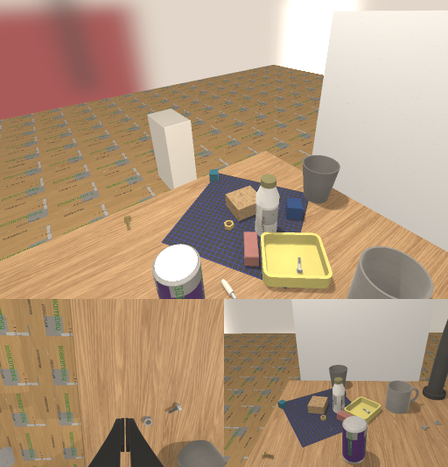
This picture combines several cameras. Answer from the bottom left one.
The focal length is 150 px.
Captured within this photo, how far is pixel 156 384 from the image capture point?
26.9 cm

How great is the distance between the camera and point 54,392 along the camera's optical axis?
4.222 ft

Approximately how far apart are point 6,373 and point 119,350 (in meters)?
1.278

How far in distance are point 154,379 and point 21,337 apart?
1.184 metres

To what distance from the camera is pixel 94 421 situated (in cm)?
29.6

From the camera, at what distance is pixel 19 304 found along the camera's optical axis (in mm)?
1090

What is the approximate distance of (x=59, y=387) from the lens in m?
1.270

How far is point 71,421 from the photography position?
4.492 ft

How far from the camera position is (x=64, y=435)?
1.417 metres

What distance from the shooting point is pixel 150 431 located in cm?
30.1

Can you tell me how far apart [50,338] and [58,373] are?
0.264 metres

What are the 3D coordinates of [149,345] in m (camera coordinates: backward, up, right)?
(-0.247, 0.063, 0.063)

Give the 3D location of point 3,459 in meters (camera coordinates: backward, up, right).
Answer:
(-1.361, -0.634, -0.895)

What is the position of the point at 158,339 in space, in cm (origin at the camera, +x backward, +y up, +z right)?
(-24.4, 7.2, 7.8)

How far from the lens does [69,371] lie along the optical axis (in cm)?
122.5
